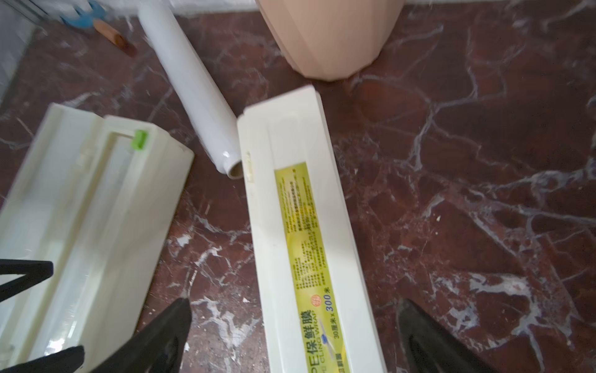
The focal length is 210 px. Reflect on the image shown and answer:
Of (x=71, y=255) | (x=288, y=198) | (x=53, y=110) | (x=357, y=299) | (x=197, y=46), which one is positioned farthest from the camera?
(x=197, y=46)

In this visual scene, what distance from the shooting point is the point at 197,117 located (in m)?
0.280

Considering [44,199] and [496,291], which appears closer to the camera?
[496,291]

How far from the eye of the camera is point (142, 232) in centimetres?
26.3

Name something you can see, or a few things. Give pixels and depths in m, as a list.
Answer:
- yellow-green label (306,246): 0.173 m
- pale glossy roll (193,92): 0.292 m

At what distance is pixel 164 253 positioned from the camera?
301 millimetres

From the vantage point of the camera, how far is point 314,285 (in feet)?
0.543

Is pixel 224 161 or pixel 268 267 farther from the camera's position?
pixel 224 161

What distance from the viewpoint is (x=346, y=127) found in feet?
0.920

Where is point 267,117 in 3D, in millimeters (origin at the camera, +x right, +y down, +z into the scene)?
(-23, -64, 205)

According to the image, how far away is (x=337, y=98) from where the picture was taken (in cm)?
29.1

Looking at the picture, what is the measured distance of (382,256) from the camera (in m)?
0.240

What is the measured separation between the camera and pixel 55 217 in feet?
0.847

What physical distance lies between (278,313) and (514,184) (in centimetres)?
27.7

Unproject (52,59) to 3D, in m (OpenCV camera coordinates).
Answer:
(-0.518, -0.261, 0.453)

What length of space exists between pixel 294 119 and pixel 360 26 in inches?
4.43

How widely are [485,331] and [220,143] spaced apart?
0.340 metres

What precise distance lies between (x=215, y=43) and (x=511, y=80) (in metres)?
0.425
